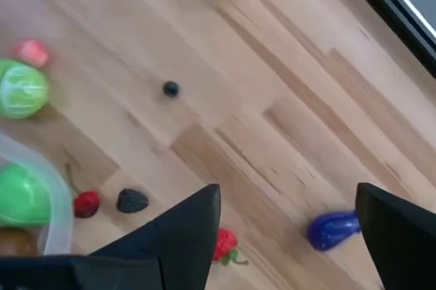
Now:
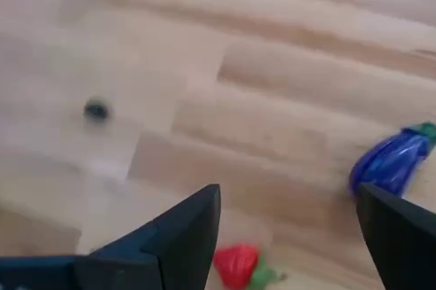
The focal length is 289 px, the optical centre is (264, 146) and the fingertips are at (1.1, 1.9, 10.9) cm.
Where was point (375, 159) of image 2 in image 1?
[330, 221]
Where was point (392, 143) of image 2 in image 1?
[344, 216]
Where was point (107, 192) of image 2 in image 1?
[151, 149]
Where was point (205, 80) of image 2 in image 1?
[254, 110]
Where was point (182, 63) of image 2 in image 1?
[245, 89]
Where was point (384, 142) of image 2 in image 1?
[340, 214]
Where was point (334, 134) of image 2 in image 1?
[313, 188]
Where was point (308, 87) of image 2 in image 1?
[314, 151]
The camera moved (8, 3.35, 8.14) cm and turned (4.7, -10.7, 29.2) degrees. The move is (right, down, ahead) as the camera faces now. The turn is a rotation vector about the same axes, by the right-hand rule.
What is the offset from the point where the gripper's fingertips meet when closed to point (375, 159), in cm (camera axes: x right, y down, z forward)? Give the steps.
Match in image 1: (330, 221)
Lens distortion: small
With the camera's turn undone = (330, 221) rotated by (-4.7, 10.7, -29.2) degrees = (428, 192)
Parallax in x = 428 - 375 = 53 px
Pixels from centre = 428 - 264 = 164 px
Depth = (focal length * move right - pixels from centre * move ahead) / parallax = (289 * 8 - 164 * 8.14) / 53 = (2312 - 1334.96) / 53 = 977.04 / 53 = 18.4 cm
Right of the camera = (x - centre x) * depth / focal length = (375 - 264) * 18.4 / 289 = 7.1 cm
Down from the camera = (y - centre y) * depth / focal length = (159 - 146) * 18.4 / 289 = 0.8 cm
From the fingertips = (right, down, depth) - fingertips = (7.1, 0.8, 18.4) - (1.1, 1.9, 10.9) = (6.0, -1.1, 7.5) cm
If I closed now, would that point be between the fingertips? no
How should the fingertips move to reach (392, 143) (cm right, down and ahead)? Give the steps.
Match in image 1: (344, 216)
Lens distortion: small
With the camera's turn undone = (344, 216) rotated by (-4.7, 10.7, -29.2) degrees = (440, 180)
Parallax in x = 440 - 392 = 48 px
Pixels from centre = 440 - 264 = 176 px
Depth = (focal length * move right - pixels from centre * move ahead) / parallax = (289 * 8 - 176 * 8.14) / 48 = (2312 - 1432.64) / 48 = 879.36 / 48 = 18.3 cm
Right of the camera = (x - centre x) * depth / focal length = (392 - 264) * 18.3 / 289 = 8.1 cm
Down from the camera = (y - centre y) * depth / focal length = (143 - 146) * 18.3 / 289 = -0.2 cm
From the fingertips = (right, down, depth) - fingertips = (8.1, -0.2, 18.3) - (1.1, 1.9, 10.9) = (7.0, -2.1, 7.4) cm
If I closed now, would that point be between the fingertips? no
